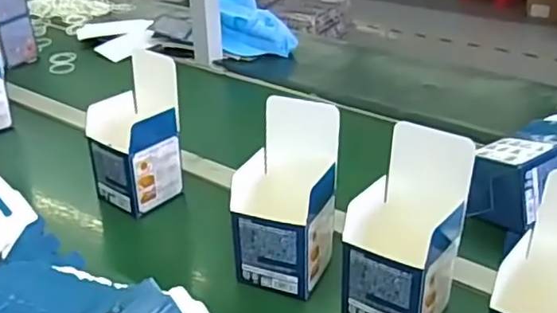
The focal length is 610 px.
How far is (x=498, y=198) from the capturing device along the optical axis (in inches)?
27.19

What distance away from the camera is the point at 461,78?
3.628ft

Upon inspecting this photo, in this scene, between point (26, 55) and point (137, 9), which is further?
point (137, 9)

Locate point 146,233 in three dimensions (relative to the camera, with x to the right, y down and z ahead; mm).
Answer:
(-172, 100, 790)

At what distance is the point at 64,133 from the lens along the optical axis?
1019mm

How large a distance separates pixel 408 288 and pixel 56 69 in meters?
0.906

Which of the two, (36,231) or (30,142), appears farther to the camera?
(30,142)

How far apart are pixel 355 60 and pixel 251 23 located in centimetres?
21.7

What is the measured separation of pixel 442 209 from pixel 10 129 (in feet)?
2.373

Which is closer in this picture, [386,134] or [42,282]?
[42,282]

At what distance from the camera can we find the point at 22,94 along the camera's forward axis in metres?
0.983

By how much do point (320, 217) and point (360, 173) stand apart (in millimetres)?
60

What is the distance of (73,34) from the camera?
134.9 centimetres

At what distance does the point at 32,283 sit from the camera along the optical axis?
1.594 ft

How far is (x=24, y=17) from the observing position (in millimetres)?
1207

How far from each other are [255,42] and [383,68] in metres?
0.259

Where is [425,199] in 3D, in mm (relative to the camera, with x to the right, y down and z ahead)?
(140, 41, 581)

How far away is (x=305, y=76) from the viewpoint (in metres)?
1.155

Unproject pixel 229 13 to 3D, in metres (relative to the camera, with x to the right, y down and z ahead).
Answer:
(-0.096, -0.280, 1.190)

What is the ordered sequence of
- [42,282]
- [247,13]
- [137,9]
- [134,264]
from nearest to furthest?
[42,282], [134,264], [247,13], [137,9]

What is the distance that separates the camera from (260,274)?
633 mm

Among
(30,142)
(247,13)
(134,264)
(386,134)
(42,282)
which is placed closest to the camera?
(42,282)

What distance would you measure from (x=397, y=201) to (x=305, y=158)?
110 millimetres
